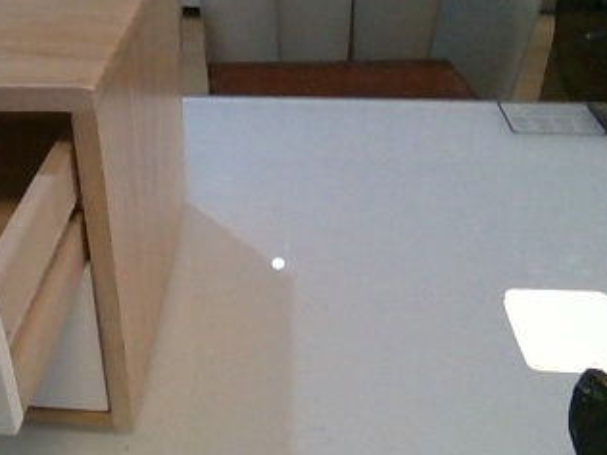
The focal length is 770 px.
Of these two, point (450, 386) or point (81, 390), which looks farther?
point (450, 386)

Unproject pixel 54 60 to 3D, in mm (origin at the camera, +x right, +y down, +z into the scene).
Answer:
(-114, -77, 338)

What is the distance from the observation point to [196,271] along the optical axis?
0.58 meters

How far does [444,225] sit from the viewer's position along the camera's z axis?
0.66m

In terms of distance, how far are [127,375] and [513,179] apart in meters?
0.45

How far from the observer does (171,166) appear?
55.3 centimetres

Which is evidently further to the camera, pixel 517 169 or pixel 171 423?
pixel 517 169

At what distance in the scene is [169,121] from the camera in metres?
0.53

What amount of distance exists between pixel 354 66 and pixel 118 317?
2.935 feet

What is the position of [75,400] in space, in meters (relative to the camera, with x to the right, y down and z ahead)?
(-0.129, 0.098, 0.420)

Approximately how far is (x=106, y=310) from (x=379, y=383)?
198 mm

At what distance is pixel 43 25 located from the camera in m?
0.38

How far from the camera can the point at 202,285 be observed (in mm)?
570

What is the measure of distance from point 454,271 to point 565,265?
8.9 cm

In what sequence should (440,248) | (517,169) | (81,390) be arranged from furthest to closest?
(517,169)
(440,248)
(81,390)

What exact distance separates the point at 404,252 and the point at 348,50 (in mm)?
708

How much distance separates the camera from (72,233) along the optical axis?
335 mm

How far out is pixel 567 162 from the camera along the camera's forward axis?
77.2cm

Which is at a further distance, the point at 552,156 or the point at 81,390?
the point at 552,156

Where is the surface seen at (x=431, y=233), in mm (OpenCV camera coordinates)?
(103, 5, 653)

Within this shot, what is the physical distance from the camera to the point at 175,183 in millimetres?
581

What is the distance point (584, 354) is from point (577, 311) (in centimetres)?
4.5

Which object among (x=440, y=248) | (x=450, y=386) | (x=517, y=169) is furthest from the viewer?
(x=517, y=169)
